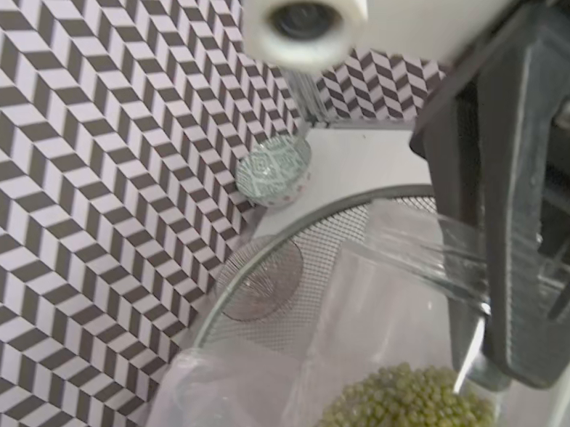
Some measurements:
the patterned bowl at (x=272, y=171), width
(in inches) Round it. About 4 in.
